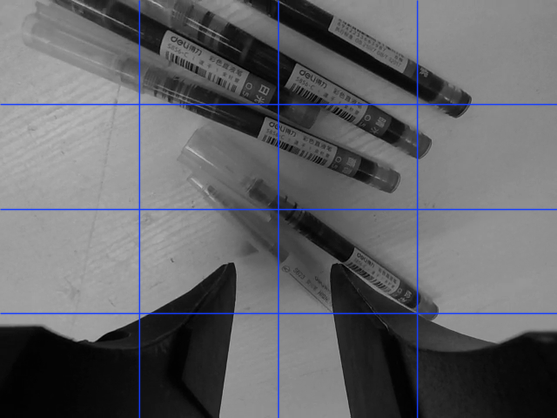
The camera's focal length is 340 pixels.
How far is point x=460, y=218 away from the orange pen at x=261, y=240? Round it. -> 9 centimetres
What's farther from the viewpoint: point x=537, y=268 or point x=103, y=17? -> point x=537, y=268
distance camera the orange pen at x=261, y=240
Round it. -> 15 centimetres
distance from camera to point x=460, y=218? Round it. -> 15 centimetres
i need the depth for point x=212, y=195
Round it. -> 14 centimetres
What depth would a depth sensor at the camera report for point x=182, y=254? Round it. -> 16 centimetres
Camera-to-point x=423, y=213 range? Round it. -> 15 centimetres
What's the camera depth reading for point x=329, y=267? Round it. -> 16 centimetres
